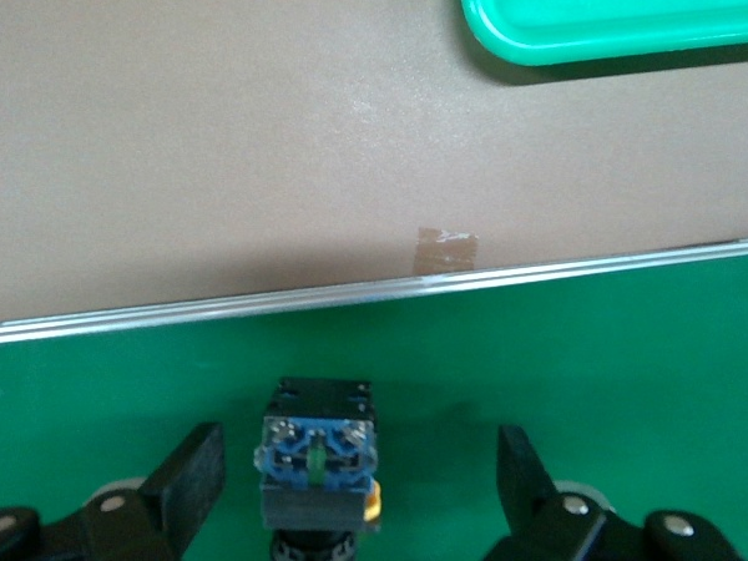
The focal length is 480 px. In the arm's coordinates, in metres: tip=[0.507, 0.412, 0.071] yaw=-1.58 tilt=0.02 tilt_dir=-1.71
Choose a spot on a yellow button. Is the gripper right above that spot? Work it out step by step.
Yellow button: pixel (373, 503)
Going straight down, the gripper lands at: (365, 439)
Error right in the image ≈ 0.003 m
Error up in the image ≈ -0.008 m
Image right, in the arm's axes = (cos(yaw), sin(yaw)) = (cos(-1.58), sin(-1.58)) = (-0.009, -1.000)
Image up, in the arm's axes = (-sin(yaw), cos(yaw)) = (1.000, -0.009)
Move = error right * image right + error up * image up = 0.003 * (-0.009, -1.000) + (-0.008) * (1.000, -0.009) = (-0.008, -0.003) m
Goal = tip + move = (0.507, 0.412) + (-0.008, -0.003) = (0.499, 0.409) m
Distance to move = sqrt((-0.008)^2 + (-0.003)^2) = 0.009 m
Lined up (within 0.02 m)? 0.009 < 0.02, so yes
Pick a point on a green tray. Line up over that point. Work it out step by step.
Green tray: pixel (631, 11)
Going straight down, the gripper lands at: (365, 439)
Error right in the image ≈ 0.122 m
Error up in the image ≈ 0.166 m
Image right, in the arm's axes = (cos(yaw), sin(yaw)) = (cos(-1.58), sin(-1.58)) = (-0.009, -1.000)
Image up, in the arm's axes = (-sin(yaw), cos(yaw)) = (1.000, -0.009)
Move = error right * image right + error up * image up = 0.122 * (-0.009, -1.000) + 0.166 * (1.000, -0.009) = (0.165, -0.123) m
Goal = tip + move = (0.507, 0.412) + (0.165, -0.123) = (0.672, 0.289) m
Distance to move = sqrt(0.165^2 + (-0.123)^2) = 0.206 m
Already lined up (within 0.02 m)? 0.206 >= 0.02, so no
